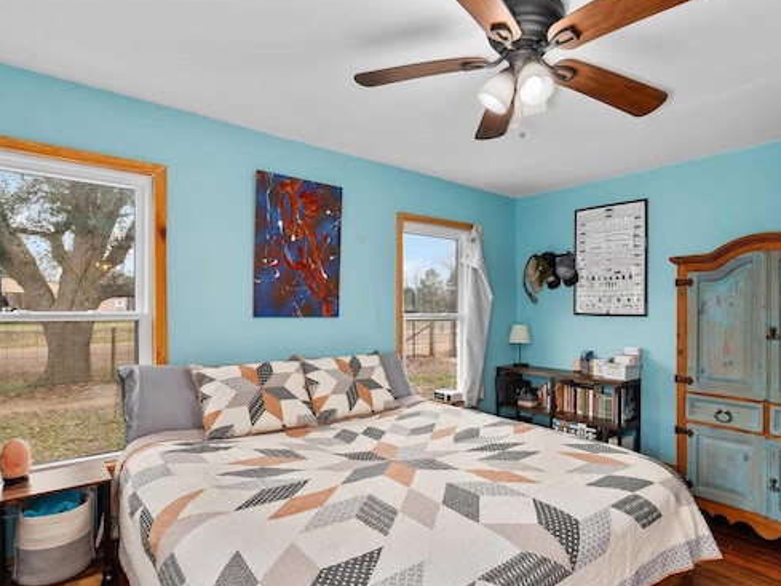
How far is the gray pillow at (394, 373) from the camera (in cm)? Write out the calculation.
Endpoints: (387, 353), (405, 398)
Actual size ≈ 34.2 cm
Size in pixels = sqrt((405 - 387)^2 + (398 - 353)^2) = 48 px
Focal length ≈ 480 px
Depth = focal length * actual size / size in pixels = 480 * 34.2 / 48 = 342.0 cm
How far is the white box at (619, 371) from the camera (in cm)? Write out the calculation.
Endpoints: (591, 367), (640, 373)
Actual size ≈ 37.5 cm
Size in pixels = sqrt((640 - 591)^2 + (373 - 367)^2) = 49 px
Depth = focal length * actual size / size in pixels = 480 * 37.5 / 49 = 367.3 cm
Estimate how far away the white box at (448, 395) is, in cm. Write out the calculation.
Endpoints: (433, 395), (463, 398)
Actual size ≈ 24.1 cm
Size in pixels = sqrt((463 - 433)^2 + (398 - 395)^2) = 30 px
Depth = focal length * actual size / size in pixels = 480 * 24.1 / 30 = 385.6 cm
